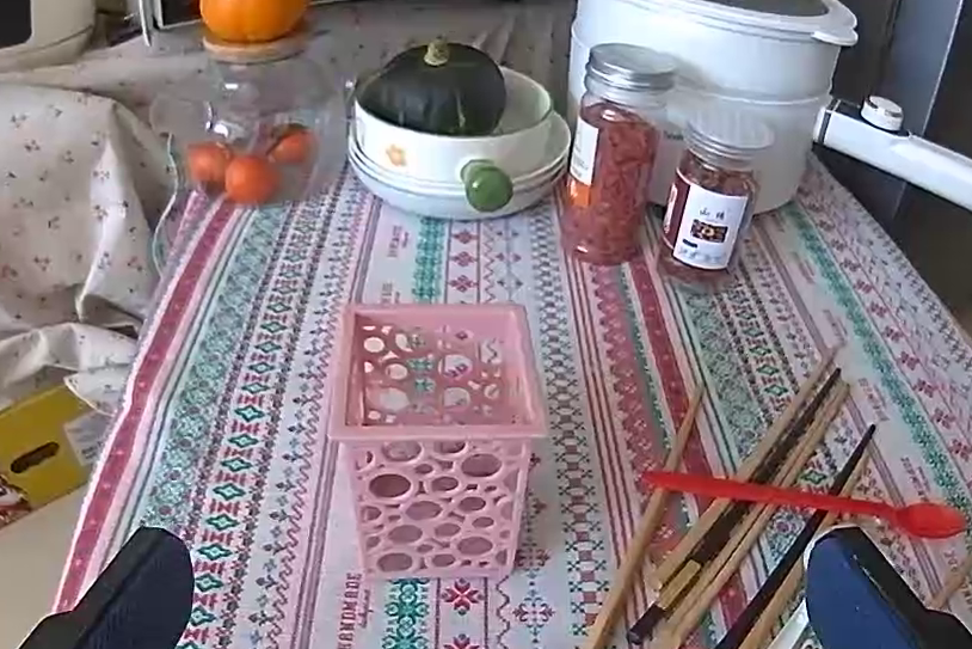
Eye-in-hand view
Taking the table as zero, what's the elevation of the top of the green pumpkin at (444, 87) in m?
Approx. 0.115 m

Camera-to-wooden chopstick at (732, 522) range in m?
Approx. 0.346 m

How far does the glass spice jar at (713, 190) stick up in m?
Approx. 0.118 m

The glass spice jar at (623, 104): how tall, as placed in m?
Approx. 0.145 m

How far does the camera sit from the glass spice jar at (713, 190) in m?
Approx. 0.452 m

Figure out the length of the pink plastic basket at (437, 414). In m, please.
Approx. 0.118 m

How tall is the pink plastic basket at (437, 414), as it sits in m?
Approx. 0.098 m

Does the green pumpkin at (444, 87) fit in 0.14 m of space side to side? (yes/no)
Yes

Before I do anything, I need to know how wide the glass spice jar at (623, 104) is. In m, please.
Approx. 0.055 m

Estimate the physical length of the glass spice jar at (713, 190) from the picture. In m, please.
Approx. 0.123 m

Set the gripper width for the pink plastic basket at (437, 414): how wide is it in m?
Approx. 0.070 m

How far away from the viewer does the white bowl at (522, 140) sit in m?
Approx. 0.503 m

